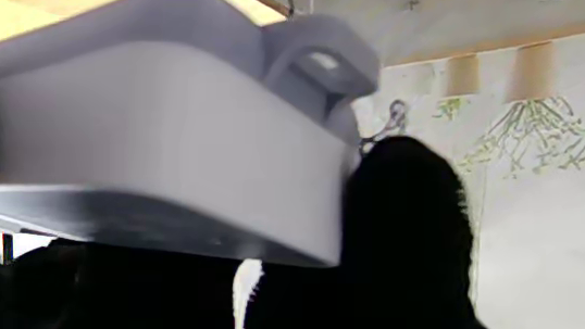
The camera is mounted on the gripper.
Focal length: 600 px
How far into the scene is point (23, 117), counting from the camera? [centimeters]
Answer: Estimated at 8.0 centimeters.
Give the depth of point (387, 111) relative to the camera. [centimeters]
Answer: Roughly 63.2 centimeters from the viewpoint.
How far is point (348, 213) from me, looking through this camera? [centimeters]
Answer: 10.3 centimeters, roughly.
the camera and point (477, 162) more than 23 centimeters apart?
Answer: yes
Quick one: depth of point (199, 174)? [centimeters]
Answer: Close to 7.3 centimeters.
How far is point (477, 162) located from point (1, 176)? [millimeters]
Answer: Roughly 522 millimeters in a straight line.
